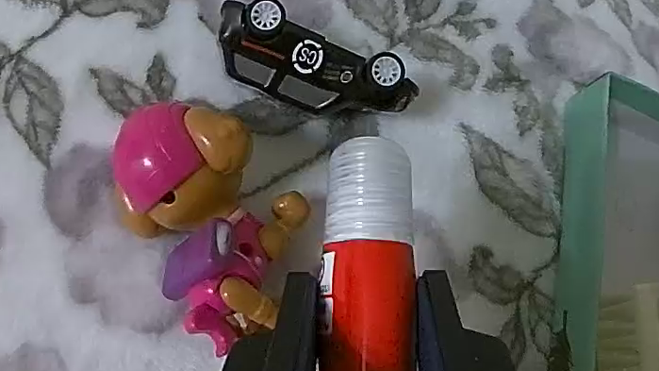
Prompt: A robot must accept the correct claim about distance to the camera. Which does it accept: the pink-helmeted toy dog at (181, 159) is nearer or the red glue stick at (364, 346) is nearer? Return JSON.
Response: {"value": "the red glue stick is nearer"}

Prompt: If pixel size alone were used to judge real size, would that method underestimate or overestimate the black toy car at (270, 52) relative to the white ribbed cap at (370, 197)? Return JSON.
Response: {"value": "underestimate"}

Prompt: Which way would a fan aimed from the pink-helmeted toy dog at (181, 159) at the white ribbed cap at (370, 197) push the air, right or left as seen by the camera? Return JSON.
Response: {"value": "right"}

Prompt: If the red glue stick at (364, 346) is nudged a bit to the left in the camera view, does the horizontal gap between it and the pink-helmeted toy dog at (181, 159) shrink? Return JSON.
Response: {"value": "yes"}

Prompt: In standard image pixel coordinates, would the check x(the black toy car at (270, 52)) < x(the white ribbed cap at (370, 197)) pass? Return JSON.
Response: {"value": "yes"}

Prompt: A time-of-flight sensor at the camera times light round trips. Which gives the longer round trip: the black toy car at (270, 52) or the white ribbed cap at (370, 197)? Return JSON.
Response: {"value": "the black toy car"}

